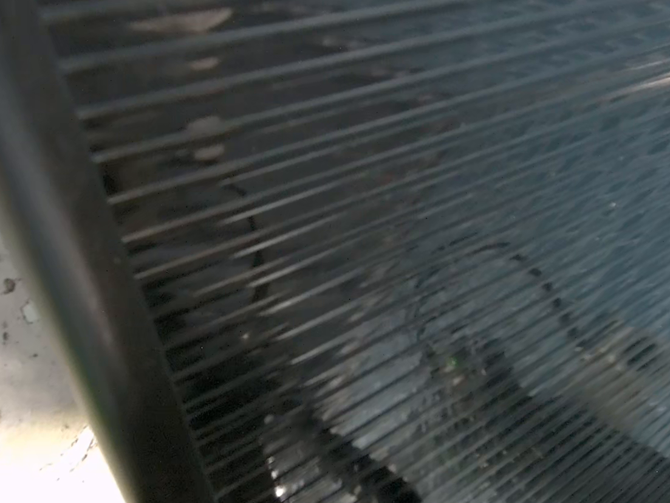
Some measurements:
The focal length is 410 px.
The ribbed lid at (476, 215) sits 8.6cm from the camera.
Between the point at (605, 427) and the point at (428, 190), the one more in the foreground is the point at (428, 190).
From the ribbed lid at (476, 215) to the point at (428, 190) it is 1.4cm.
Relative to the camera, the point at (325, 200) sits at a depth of 6.8cm.
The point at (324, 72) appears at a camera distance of 6.5cm.
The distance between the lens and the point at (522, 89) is 8.6cm.
